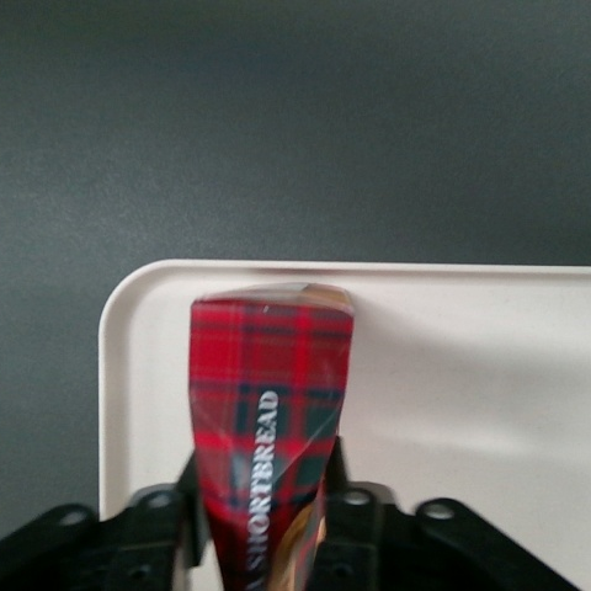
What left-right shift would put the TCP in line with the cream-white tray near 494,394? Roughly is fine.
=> With respect to the gripper tips, the lateral displacement of the cream-white tray near 494,394 is 0.10 m to the right.
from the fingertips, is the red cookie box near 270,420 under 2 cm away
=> Nope
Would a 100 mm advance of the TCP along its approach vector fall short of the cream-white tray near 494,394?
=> Nope
